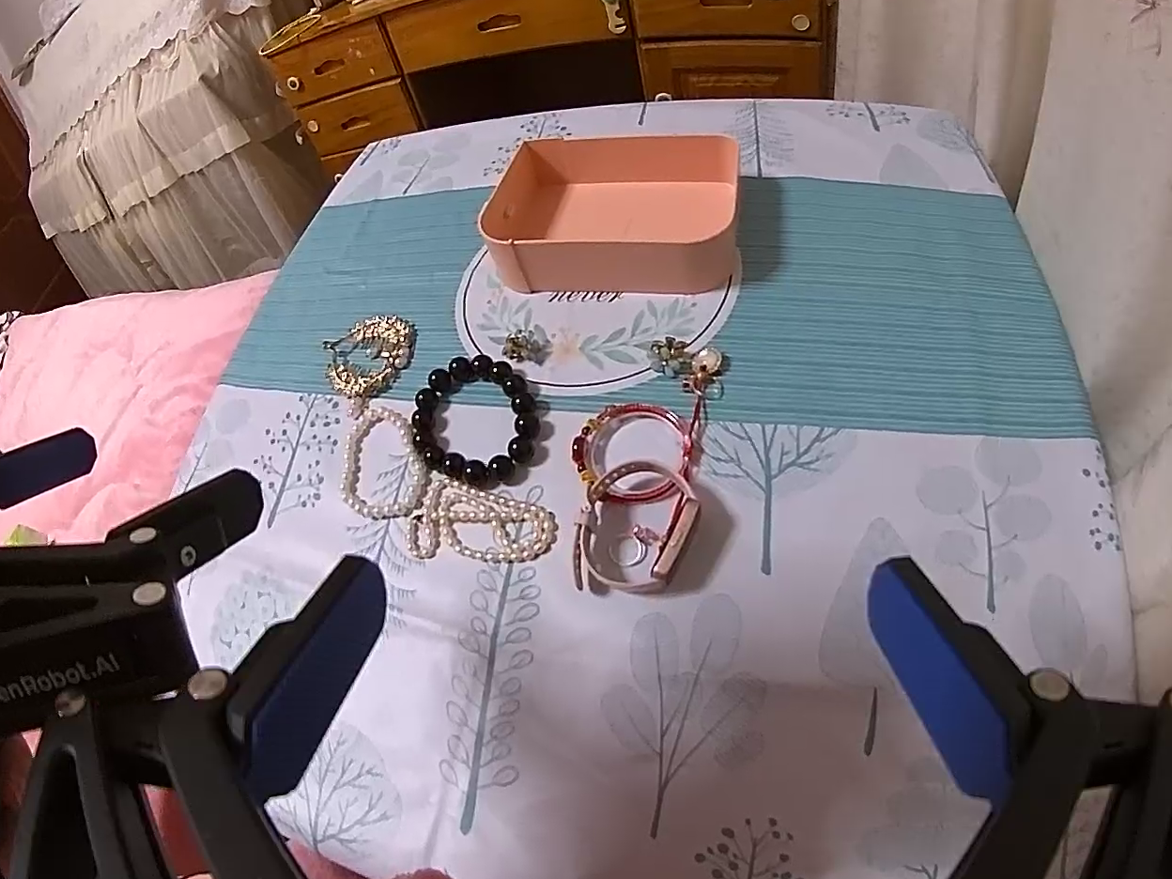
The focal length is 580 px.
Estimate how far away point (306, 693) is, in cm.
7.3
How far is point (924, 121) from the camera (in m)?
0.460
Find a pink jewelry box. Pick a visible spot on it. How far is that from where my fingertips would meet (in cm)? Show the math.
Where the fingertips would meet: pixel (633, 551), depth ≈ 12.9 cm
Pink jewelry box: pixel (632, 215), depth ≈ 42.9 cm
Forward = object depth − fingertip depth = 42.9 − 12.9 = 30.0 cm
Right of the fingertips ≈ 0.2 cm
Down from the fingertips ≈ -17.4 cm
Total distance = √(forward² + right² + down²) = √(30.0² + 0.2² + (-17.4)²) = 34.7 cm
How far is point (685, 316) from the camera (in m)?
0.365
